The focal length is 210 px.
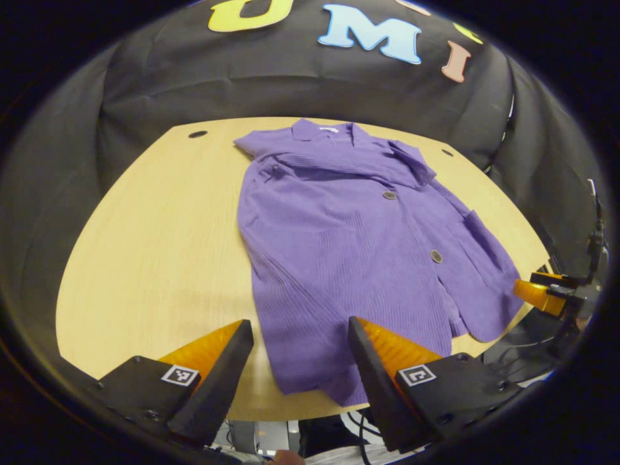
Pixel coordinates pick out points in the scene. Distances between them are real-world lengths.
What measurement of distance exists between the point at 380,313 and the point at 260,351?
12.4 cm

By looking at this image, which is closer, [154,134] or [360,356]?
[360,356]

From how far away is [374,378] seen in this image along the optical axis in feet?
0.242

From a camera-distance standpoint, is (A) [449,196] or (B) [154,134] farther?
(B) [154,134]

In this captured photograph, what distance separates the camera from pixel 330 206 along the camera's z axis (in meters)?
0.282

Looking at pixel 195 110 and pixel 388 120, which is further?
pixel 388 120

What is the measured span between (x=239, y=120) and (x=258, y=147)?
37.4 cm

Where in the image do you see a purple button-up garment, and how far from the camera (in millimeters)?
(354, 239), 250 millimeters

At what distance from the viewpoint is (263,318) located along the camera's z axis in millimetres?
173

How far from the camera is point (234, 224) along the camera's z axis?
0.835ft

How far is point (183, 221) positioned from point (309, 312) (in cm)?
21.6

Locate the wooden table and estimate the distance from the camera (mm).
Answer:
[160, 245], 215 mm

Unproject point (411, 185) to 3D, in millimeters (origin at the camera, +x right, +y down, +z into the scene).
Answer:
(196, -104, 355)

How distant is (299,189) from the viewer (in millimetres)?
302

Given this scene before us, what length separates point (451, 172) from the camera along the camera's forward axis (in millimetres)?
494

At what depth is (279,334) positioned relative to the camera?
6.35 inches

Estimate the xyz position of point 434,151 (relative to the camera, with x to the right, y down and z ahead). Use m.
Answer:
(0.456, -0.336, 0.601)

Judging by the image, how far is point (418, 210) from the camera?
0.310 meters

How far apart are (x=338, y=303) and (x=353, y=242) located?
89mm
